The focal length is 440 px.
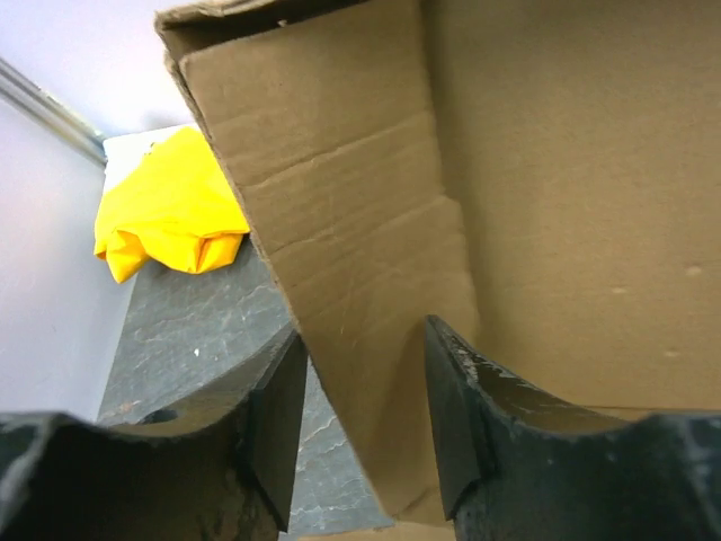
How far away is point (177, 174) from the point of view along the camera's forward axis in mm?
548

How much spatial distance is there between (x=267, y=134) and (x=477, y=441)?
8.0 centimetres

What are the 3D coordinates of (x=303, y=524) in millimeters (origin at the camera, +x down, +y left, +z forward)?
(212, 53, 362)

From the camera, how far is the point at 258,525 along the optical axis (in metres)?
0.084

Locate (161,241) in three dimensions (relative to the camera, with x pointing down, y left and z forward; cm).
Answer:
(-3.2, 23.3, 49.5)

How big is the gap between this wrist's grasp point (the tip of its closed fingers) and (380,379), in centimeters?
2.0

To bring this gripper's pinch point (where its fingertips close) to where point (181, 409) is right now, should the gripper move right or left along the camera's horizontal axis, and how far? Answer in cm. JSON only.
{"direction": "left", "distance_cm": 3.0}

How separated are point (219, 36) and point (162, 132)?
60.7 centimetres

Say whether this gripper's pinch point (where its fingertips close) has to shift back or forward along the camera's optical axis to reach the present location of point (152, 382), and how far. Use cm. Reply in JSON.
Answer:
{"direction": "forward", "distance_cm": 37.2}

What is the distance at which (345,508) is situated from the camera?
35.3cm

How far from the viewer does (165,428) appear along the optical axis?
0.207 ft

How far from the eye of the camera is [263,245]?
112 millimetres

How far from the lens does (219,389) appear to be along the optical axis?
3.50 inches

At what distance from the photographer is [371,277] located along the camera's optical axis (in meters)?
0.136

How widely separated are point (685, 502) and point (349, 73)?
0.356 feet

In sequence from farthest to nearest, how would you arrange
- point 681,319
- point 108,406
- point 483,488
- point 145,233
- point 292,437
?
point 108,406, point 145,233, point 681,319, point 292,437, point 483,488

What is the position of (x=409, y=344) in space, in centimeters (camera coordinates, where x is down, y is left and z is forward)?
(2.6, -1.5, 15.4)

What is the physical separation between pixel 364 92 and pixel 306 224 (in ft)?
0.125

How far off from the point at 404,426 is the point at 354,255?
0.248 feet

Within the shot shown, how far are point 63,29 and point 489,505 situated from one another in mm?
695

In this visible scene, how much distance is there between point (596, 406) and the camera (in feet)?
0.571

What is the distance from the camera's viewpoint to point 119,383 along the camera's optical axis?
54.7cm

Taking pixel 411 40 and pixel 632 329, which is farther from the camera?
pixel 632 329

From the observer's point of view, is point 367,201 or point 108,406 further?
point 108,406

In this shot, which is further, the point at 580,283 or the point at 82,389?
the point at 82,389

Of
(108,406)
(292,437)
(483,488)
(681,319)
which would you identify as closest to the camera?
(483,488)

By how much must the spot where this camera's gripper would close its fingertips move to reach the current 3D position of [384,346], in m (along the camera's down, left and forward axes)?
(0.007, -0.008, -0.001)
